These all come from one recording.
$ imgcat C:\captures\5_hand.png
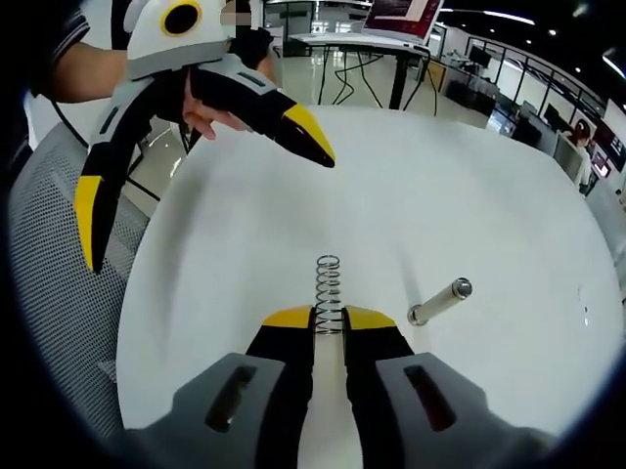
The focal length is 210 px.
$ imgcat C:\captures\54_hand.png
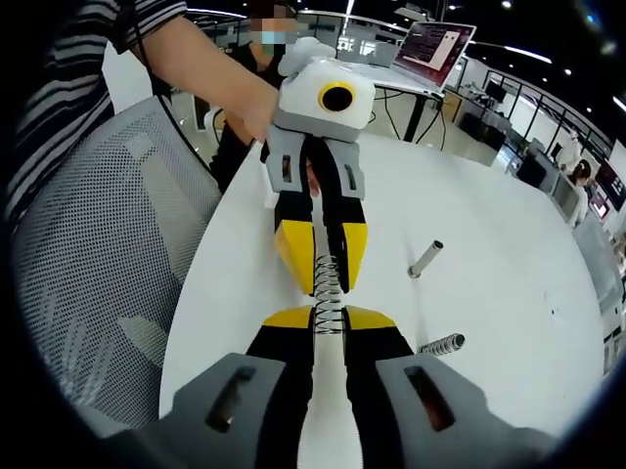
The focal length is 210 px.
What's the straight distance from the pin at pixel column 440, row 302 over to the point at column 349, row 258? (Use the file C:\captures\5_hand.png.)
3.1 inches.
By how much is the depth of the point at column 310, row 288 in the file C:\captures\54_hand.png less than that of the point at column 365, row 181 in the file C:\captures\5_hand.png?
4.0 inches.
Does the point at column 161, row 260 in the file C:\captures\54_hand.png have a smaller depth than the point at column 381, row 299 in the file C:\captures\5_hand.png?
Nope.
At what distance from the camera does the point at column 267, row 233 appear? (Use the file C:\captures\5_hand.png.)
6.8 inches.
